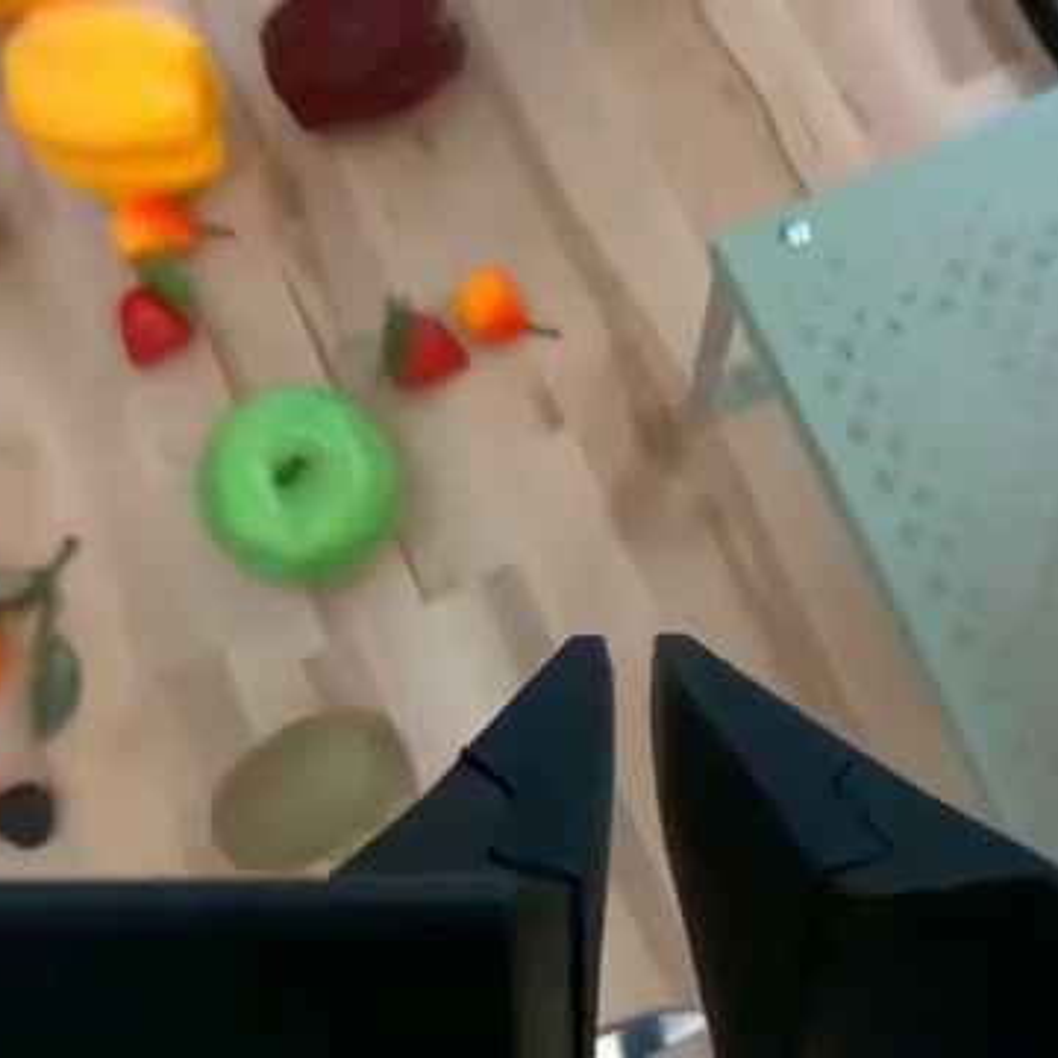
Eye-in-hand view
A grasp on the green apple at column 301, row 468 requires a jaw opening of about 74 mm.
The distance of the green apple at column 301, row 468 from the small dark round fruit at column 24, row 803 is about 183 mm.
The green apple at column 301, row 468 sits 354 mm from the camera.
